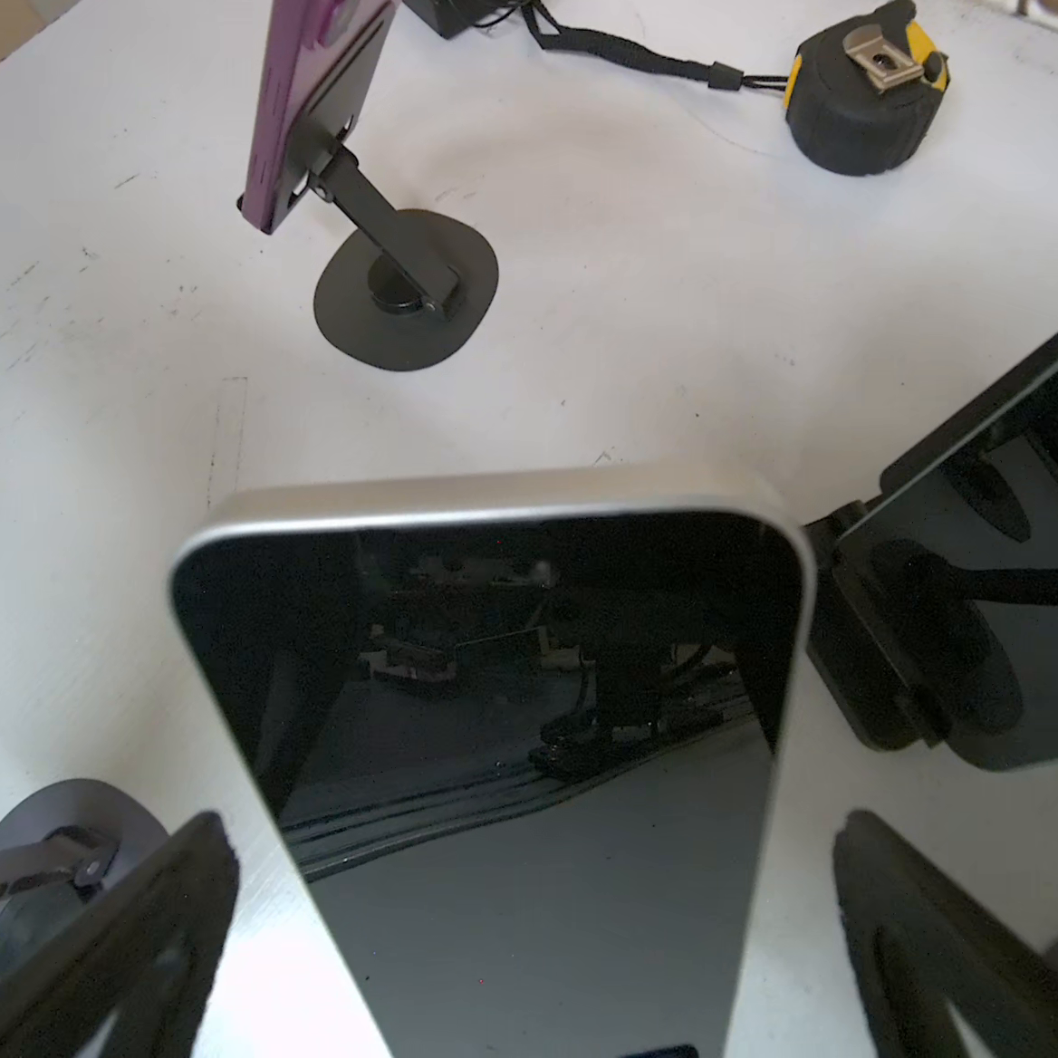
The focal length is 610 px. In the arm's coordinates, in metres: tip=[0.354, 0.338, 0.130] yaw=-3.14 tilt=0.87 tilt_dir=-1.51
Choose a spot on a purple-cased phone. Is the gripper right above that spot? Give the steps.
Purple-cased phone: at (317, 29)
Where the gripper would land: (529, 845)
Gap right in the image ≈ -0.047 m
Gap up in the image ≈ 0.156 m
Image right, in the arm's axes = (cos(yaw), sin(yaw)) = (cos(-3.14), sin(-3.14)) = (-1.000, -0.002)
Image up, in the arm's axes = (-sin(yaw), cos(yaw)) = (0.002, -1.000)
Move = gap right × image right + gap up × image up = -0.047 × (-1.000, -0.002) + 0.156 × (0.002, -1.000) = (0.047, -0.156) m
Goal = tip + move = (0.354, 0.338) + (0.047, -0.156) = (0.401, 0.182) m
Distance to move = √(0.047² + (-0.156)²) = 0.163 m
Lined up (within 0.02 m)? 0.163 ≥ 0.02, so no
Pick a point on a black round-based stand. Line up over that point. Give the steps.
Black round-based stand: at (378, 323)
Where the gripper would land: (529, 845)
Gap right in the image ≈ -0.076 m
Gap up in the image ≈ 0.187 m
Image right, in the arm's axes = (cos(yaw), sin(yaw)) = (cos(-3.14), sin(-3.14)) = (-1.000, -0.002)
Image up, in the arm's axes = (-sin(yaw), cos(yaw)) = (0.002, -1.000)
Move = gap right × image right + gap up × image up = -0.076 × (-1.000, -0.002) + 0.187 × (0.002, -1.000) = (0.076, -0.187) m
Goal = tip + move = (0.354, 0.338) + (0.076, -0.187) = (0.430, 0.151) m
Distance to move = √(0.076² + (-0.187)²) = 0.202 m
Lined up to begin with (within 0.02 m)? 0.202 ≥ 0.02, so no
